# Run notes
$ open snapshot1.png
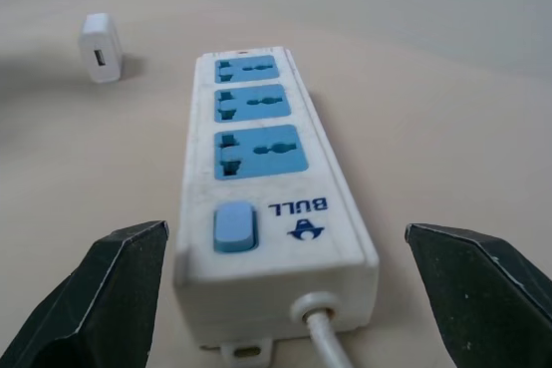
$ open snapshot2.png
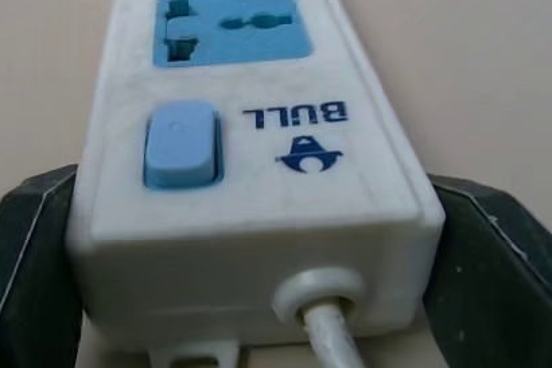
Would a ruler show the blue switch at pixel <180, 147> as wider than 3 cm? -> no
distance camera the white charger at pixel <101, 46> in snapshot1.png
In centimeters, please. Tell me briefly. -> 27.9 cm or so.
